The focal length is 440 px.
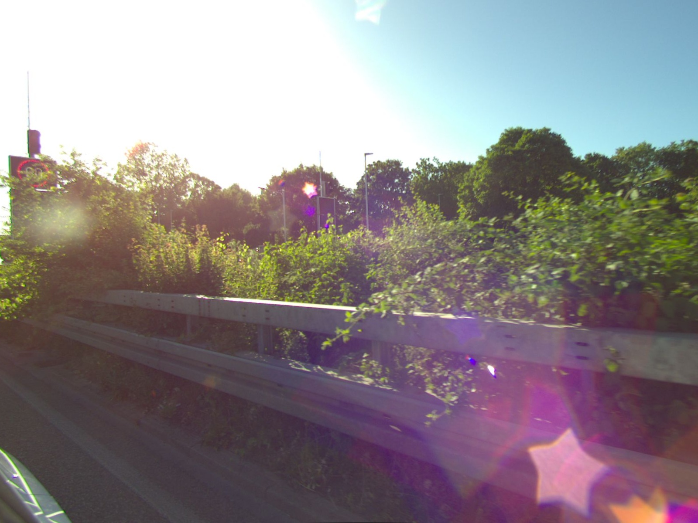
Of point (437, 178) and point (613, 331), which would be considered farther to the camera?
point (437, 178)

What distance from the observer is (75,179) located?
7.47m

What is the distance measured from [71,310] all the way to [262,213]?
2631 inches

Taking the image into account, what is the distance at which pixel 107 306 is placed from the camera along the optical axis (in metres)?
6.34

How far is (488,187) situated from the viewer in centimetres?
4117

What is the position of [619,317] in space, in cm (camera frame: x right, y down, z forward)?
(122, 25, 192)

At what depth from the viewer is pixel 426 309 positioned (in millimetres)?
3989

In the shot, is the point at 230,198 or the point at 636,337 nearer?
the point at 636,337

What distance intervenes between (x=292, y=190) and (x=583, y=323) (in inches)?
2744

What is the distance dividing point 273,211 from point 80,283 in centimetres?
6289

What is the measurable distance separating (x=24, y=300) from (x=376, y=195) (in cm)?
6494

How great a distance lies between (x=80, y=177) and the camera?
23.8 feet

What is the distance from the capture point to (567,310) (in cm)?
218

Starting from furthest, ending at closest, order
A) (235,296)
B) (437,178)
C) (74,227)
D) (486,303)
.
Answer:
(437,178)
(74,227)
(235,296)
(486,303)

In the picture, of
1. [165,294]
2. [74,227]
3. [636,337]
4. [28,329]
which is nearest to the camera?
[636,337]

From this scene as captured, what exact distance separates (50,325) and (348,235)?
5.07 meters

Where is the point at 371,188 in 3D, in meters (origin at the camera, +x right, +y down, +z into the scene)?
(3.66, -11.52, 71.00)

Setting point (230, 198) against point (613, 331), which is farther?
point (230, 198)

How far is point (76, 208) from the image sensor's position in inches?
298

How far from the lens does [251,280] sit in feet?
18.2

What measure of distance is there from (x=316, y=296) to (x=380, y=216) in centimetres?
7147

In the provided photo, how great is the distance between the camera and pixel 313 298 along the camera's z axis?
4.70m

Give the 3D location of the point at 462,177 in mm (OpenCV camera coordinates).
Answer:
(15613, -11260, 59162)
